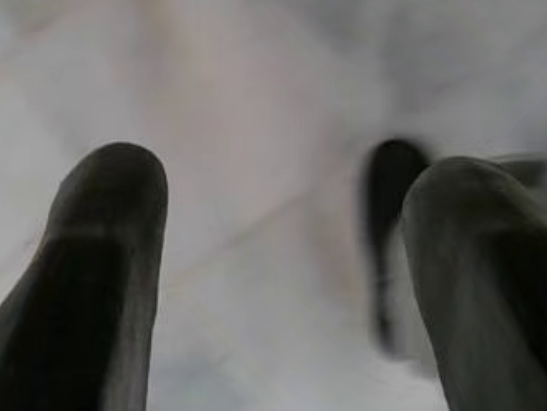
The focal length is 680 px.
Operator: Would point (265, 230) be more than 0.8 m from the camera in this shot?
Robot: no
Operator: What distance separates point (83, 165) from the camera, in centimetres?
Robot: 10.3
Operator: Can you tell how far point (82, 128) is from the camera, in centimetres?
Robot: 63.8
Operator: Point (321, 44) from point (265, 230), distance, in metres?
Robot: 0.179
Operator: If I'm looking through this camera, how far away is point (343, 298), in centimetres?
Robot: 63.1
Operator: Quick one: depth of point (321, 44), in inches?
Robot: 23.6
